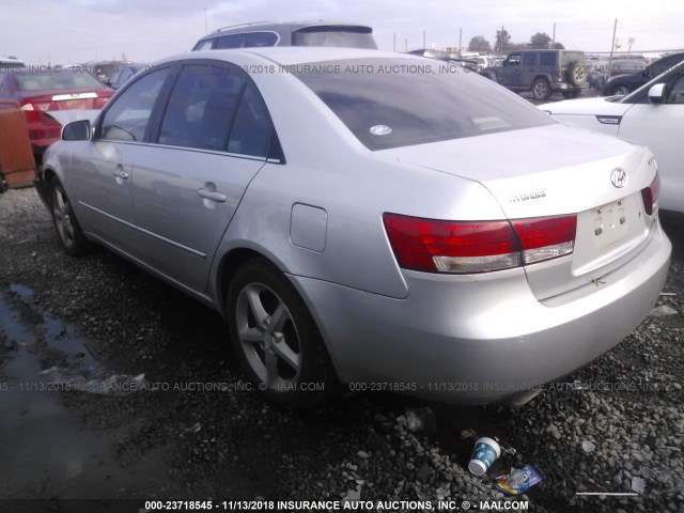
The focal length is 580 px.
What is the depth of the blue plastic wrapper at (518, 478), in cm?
223.8
